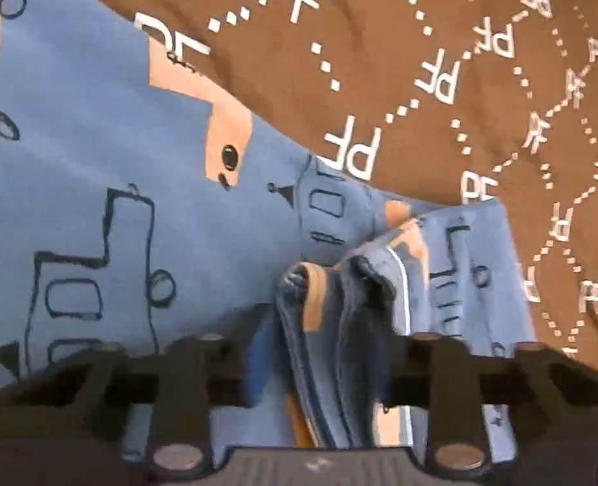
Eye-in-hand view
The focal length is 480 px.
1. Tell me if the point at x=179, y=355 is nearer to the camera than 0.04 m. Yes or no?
No.
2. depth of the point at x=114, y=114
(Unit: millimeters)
About 125 mm.
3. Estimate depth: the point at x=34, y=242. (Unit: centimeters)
About 10.8 cm.
